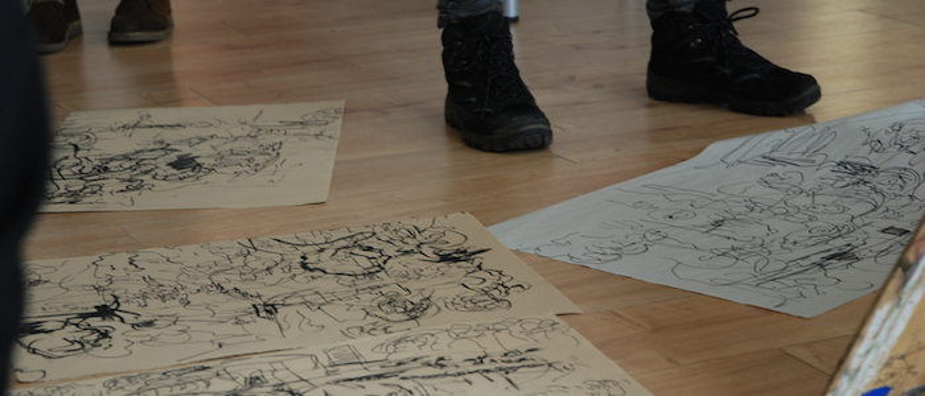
- The shoe sole located at (724, 98) and the white drawing paper with black lines located at (268, 297): which is further from the camera?
- The shoe sole
- What is the depth value of the spot at (862, 202), in m? Roughly is fine.
- 1.8 meters
- From the camera's point of view, which is nearer: the spot at (534, 293) or the black leather boot located at (489, 87)?
- The spot at (534, 293)
- Not the pixel distance, the real one: how far is the white drawing paper with black lines located at (268, 297) from the shoe sole located at (724, 98), in m? Roughly is fine.
- 1.0 meters
